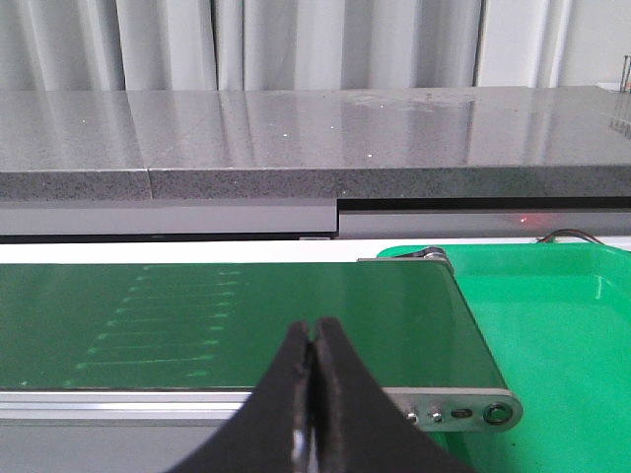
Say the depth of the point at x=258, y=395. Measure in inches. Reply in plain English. The distance between the lens and the point at x=258, y=395 is 3.1 inches.
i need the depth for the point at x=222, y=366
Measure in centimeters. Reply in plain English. The camera is separated from the point at x=222, y=366 by 29.6 centimeters.
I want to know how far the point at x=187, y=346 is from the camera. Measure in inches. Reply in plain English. The distance from the camera to the point at x=187, y=346 is 12.4 inches.
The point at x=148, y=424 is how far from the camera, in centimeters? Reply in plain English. In this image, the depth of the point at x=148, y=424 is roughly 28.5 centimeters.
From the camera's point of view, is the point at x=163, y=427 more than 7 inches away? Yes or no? Yes.
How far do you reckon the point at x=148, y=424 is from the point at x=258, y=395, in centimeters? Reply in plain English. A straight line from the point at x=148, y=424 to the point at x=258, y=395 would be 23.9 centimeters long.
